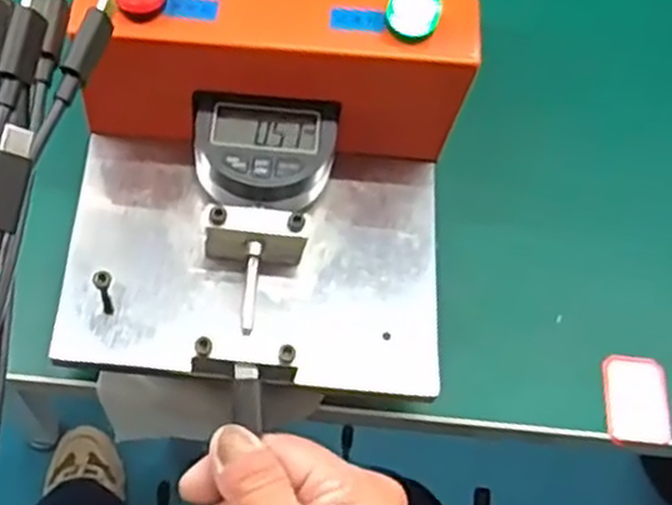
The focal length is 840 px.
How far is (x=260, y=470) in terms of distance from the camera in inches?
10.93

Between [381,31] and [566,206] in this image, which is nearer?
[381,31]

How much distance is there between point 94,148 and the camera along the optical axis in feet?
1.169

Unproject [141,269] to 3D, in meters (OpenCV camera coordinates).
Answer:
(-0.078, 0.007, 0.333)

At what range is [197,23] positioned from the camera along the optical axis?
1.020 feet

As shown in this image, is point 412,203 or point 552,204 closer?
point 412,203

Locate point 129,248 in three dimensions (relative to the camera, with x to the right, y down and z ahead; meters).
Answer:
(-0.084, -0.002, 0.336)

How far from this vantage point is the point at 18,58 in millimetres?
217

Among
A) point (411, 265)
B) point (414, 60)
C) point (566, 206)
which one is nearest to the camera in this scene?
point (414, 60)

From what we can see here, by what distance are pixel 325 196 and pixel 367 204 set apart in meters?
0.018

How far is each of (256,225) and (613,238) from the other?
0.181 m

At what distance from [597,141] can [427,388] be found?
17.3 cm

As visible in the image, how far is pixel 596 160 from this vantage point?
1.407ft

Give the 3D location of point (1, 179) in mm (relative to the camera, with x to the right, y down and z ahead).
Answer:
(-84, -18, 203)

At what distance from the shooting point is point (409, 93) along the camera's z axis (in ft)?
1.088

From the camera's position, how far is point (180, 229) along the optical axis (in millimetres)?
343

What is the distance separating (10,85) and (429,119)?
0.580 feet

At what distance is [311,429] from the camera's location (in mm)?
557

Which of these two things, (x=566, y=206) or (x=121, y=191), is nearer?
(x=121, y=191)

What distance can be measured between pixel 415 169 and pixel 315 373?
10.3cm

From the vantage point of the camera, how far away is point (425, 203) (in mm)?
364

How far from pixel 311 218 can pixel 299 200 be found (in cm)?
1.3

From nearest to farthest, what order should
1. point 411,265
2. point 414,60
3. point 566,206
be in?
1. point 414,60
2. point 411,265
3. point 566,206
